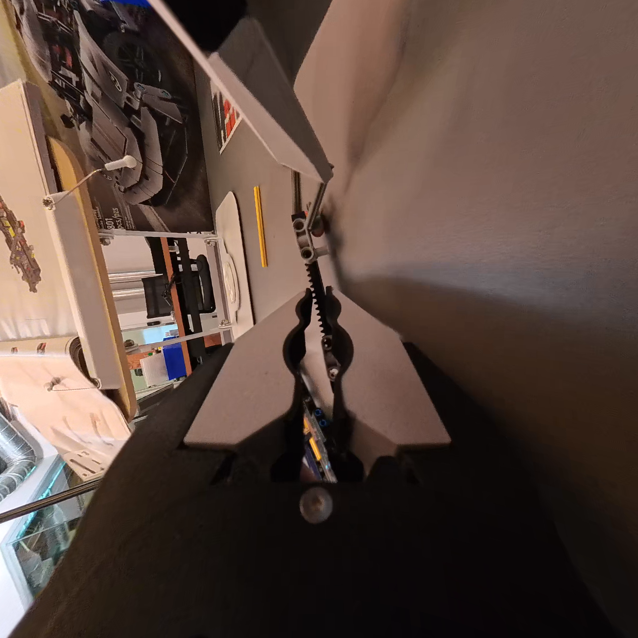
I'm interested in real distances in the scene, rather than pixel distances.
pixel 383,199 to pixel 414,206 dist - 0.017 m
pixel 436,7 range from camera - 0.079 m
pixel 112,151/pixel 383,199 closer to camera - pixel 383,199
